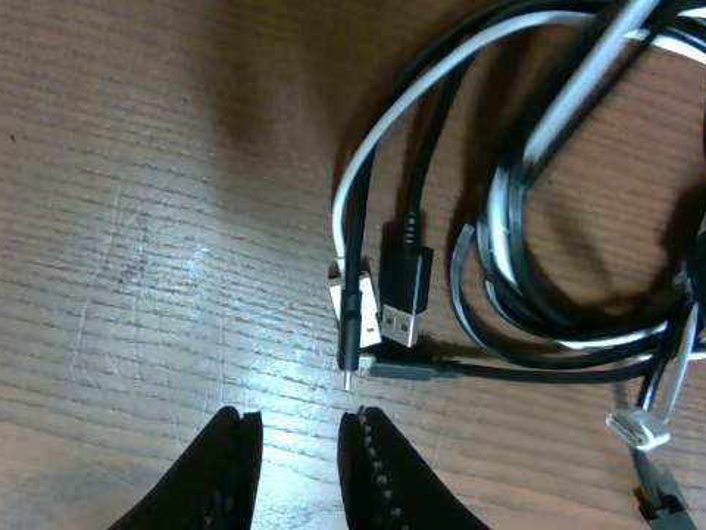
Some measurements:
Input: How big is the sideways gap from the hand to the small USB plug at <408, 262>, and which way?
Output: For the small USB plug at <408, 262>: 3.4 centimeters to the right.
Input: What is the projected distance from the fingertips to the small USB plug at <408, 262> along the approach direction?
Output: That'd be 6.3 centimeters.
